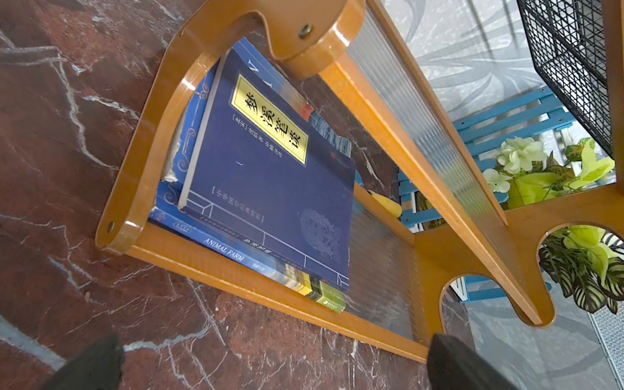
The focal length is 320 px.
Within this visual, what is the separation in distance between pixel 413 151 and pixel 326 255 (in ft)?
0.472

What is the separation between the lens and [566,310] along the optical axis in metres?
0.774

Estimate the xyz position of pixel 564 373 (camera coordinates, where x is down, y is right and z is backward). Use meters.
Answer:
(0.332, 0.503, -0.741)

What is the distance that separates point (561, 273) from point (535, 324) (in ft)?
0.726

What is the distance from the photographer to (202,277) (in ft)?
0.667

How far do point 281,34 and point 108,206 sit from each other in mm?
137

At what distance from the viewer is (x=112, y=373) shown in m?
0.089

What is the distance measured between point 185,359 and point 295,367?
11.3cm

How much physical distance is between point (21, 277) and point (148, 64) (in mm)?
169

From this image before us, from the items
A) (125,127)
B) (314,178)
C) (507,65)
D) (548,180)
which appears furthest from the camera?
(507,65)

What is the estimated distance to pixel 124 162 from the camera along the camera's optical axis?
192 millimetres

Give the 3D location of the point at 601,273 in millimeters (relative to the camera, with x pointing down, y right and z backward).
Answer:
(104, 417, -532)

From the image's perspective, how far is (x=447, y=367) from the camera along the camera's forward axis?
0.093 metres

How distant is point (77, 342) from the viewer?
0.519ft

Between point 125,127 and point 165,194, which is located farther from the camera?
point 125,127

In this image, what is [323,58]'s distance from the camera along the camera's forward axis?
4.60 inches

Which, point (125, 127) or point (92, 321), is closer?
point (92, 321)

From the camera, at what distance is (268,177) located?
250 mm

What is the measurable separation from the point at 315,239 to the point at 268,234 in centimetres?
6.1

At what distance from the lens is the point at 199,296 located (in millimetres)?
226

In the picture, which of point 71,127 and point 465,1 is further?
point 465,1

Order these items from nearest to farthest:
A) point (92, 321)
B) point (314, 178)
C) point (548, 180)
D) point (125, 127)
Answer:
point (92, 321) < point (125, 127) < point (314, 178) < point (548, 180)

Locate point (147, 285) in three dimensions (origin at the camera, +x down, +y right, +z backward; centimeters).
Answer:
(5.3, -10.4, -19.6)
